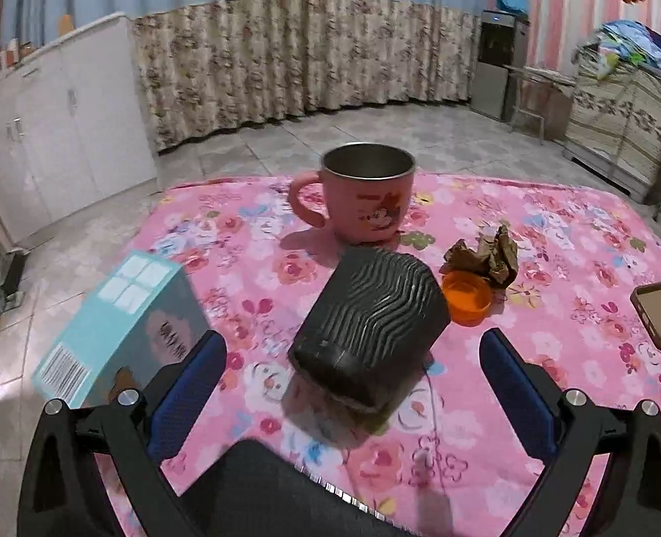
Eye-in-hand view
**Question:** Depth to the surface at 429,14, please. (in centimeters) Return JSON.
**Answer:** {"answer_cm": 183.7}

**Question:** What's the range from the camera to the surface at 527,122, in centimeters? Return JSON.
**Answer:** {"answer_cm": 205.5}

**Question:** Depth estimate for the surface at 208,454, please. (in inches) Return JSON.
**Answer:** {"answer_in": 5.7}

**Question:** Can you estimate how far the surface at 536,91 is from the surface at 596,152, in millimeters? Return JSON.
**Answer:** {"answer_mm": 867}

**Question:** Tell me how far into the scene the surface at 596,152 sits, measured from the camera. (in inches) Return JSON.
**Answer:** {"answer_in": 55.8}

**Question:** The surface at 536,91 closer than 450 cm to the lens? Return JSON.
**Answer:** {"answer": true}

